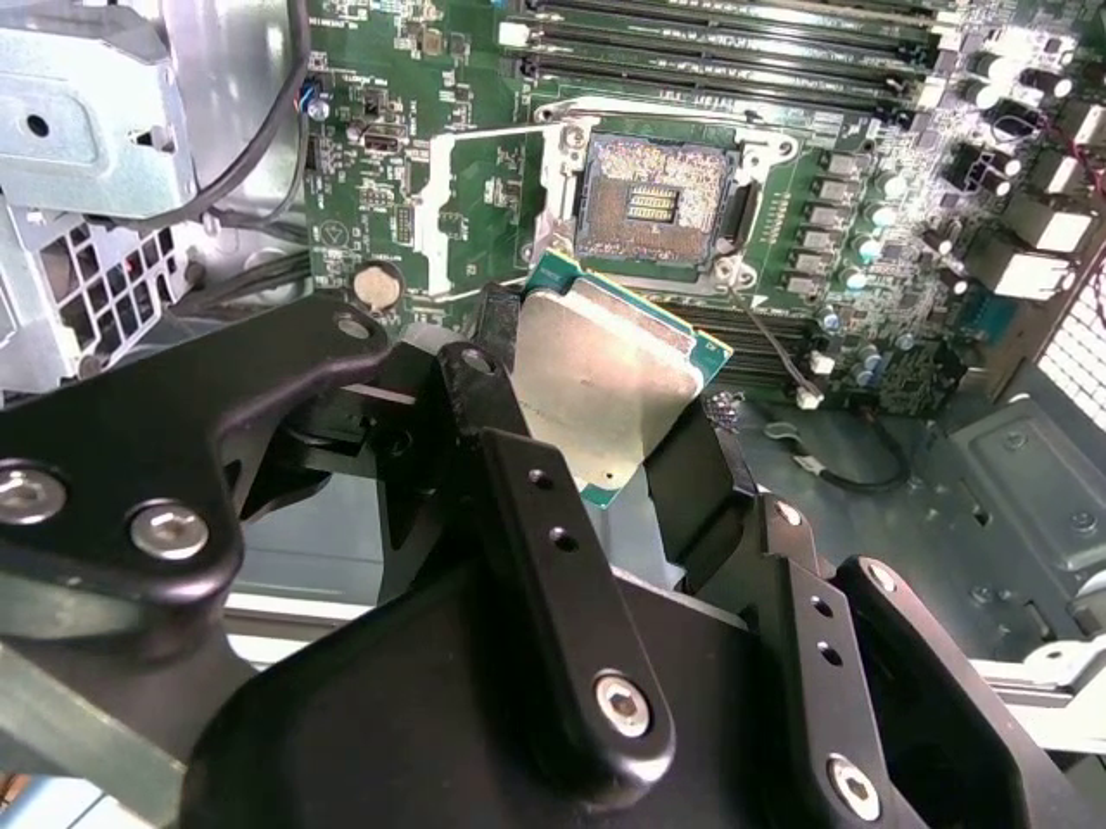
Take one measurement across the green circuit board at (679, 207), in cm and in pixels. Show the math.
Real size ~ 29.0 cm
Edges: (308, 207), (1010, 207)
Apparent size = 1010 - 308 = 702 px
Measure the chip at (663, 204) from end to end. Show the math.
Real size ~ 5.7 cm
Edges: (583, 193), (720, 212)
Apparent size = sqrt((720 - 583)**2 + (212 - 193)**2) = 138 px
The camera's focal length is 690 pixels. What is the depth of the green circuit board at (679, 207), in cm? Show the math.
Depth = focal length * real size / apparent size = 690 * 29.0 / 702 = 28.5 cm
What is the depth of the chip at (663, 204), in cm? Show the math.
Depth = focal length * real size / apparent size = 690 * 5.7 / 138 = 28.5 cm
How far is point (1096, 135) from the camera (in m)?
0.25
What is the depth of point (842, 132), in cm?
26.2
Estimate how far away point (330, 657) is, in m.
0.06
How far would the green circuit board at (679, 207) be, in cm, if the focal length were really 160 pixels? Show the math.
Depth = focal length * real size / apparent size = 160 * 29.0 / 702 = 6.6 cm
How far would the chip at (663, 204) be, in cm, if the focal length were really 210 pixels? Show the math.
Depth = focal length * real size / apparent size = 210 * 5.7 / 138 = 8.7 cm
